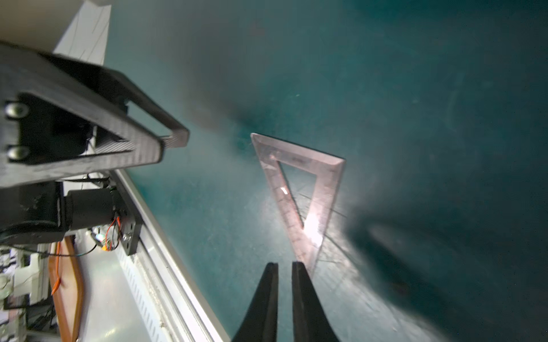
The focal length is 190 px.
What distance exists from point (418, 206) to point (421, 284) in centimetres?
3.9

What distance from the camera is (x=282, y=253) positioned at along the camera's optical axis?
0.503 feet

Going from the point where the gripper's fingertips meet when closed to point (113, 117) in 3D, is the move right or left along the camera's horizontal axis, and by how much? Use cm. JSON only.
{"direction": "left", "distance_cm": 9.8}

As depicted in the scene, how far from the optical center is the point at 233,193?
18.9 cm

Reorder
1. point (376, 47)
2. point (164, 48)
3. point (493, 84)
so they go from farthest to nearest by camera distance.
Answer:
point (164, 48) → point (376, 47) → point (493, 84)

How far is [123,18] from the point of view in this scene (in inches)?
15.78

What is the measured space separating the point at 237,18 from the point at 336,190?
19.1cm

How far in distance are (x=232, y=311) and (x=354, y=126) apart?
0.19m

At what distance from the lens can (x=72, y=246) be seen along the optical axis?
0.54 m

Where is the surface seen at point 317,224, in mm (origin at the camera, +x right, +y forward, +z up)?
(30, 137, -37)

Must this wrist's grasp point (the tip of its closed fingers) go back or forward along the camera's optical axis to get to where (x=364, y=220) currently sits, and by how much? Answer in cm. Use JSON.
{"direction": "forward", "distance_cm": 2.6}

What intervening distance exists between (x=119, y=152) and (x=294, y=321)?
0.13 m

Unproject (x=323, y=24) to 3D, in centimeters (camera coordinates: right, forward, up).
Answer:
(3.5, 14.3, 10.0)

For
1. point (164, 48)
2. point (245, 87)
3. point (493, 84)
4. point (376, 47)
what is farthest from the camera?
point (164, 48)

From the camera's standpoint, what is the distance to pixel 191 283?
0.724ft

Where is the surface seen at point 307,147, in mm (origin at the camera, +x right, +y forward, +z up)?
(24, 145, 15)

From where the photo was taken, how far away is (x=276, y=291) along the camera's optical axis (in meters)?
0.08

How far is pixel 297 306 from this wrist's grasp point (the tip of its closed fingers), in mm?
23

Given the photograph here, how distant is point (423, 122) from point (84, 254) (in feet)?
2.35

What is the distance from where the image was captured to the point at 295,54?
0.509 feet

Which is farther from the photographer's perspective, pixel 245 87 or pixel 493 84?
pixel 245 87

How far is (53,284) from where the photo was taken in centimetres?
58.4

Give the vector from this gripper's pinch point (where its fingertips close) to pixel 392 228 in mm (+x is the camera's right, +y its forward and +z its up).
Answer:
(63, 17, 18)

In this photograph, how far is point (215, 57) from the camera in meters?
0.21

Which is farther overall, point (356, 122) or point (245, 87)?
point (245, 87)

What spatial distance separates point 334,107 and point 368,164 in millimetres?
43

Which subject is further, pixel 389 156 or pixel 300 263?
pixel 389 156
